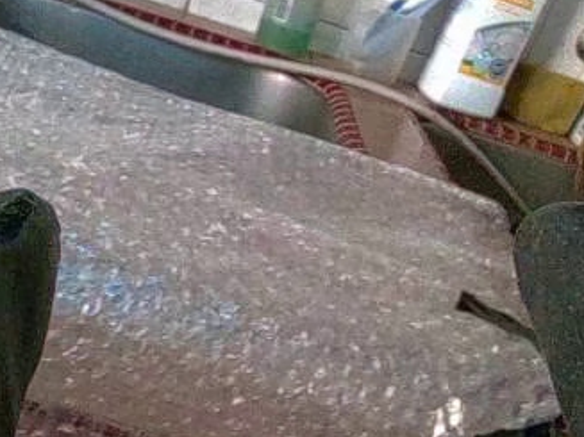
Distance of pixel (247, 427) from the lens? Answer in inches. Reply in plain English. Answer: Seen from the camera, pixel (247, 427) lies at a depth of 11.3 in.
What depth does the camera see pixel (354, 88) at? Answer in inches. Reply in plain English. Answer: The distance between the camera and pixel (354, 88) comes out to 28.4 in.
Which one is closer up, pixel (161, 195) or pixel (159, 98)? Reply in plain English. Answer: Between pixel (161, 195) and pixel (159, 98), the lens is nearest to pixel (161, 195).
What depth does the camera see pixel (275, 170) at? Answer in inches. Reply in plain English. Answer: Pixel (275, 170) has a depth from the camera of 14.5 in.
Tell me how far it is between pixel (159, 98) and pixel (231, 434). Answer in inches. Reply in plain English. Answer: A straight line from pixel (159, 98) to pixel (231, 434) would be 7.5 in long.
